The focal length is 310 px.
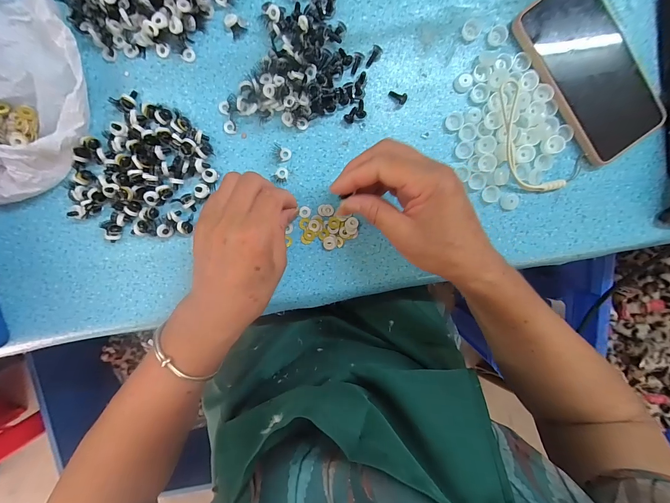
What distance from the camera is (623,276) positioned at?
0.628m

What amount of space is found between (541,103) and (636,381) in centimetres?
64.4

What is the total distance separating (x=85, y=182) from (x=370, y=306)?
332mm

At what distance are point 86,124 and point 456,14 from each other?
14.03 inches

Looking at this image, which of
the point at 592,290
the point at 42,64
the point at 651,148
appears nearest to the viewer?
the point at 42,64

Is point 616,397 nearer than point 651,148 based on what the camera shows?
Yes

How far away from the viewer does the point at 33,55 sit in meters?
0.256

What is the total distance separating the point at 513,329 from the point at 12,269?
1.524 ft

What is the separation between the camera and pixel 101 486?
0.232m

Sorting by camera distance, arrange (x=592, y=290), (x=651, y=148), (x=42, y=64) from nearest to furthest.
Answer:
(x=42, y=64) → (x=651, y=148) → (x=592, y=290)

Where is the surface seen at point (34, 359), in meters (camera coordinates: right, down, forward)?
(-0.759, 0.273, 0.776)

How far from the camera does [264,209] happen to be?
239 mm

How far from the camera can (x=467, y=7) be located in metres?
0.285

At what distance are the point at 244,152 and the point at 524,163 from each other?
27.6cm

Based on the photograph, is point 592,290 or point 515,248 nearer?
point 515,248

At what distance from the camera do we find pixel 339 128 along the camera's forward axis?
297mm

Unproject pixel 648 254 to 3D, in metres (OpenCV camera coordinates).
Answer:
(0.617, 0.005, 0.603)

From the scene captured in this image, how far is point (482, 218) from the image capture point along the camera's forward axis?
0.315m

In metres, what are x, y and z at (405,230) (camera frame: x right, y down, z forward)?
(0.053, -0.016, 0.228)

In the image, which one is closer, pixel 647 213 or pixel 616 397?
pixel 616 397

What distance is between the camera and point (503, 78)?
287 mm

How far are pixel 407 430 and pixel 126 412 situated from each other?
0.717ft

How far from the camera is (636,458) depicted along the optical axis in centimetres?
27.6
